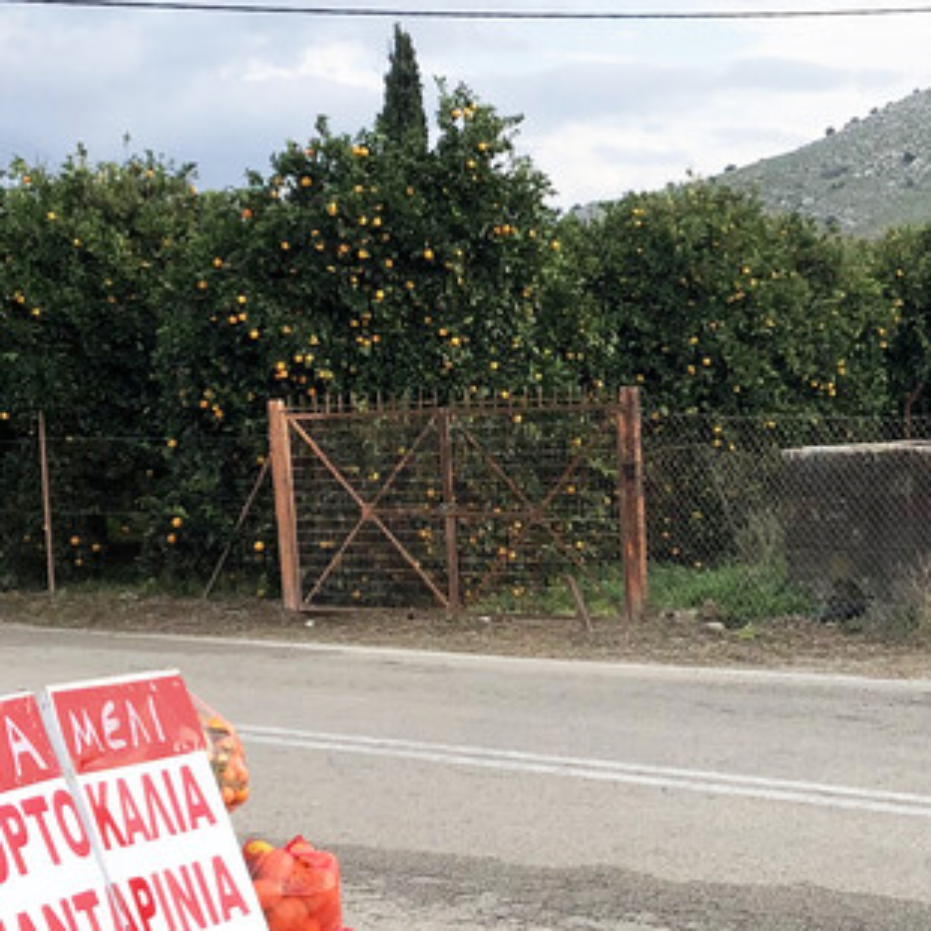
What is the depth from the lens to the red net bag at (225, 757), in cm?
536.3
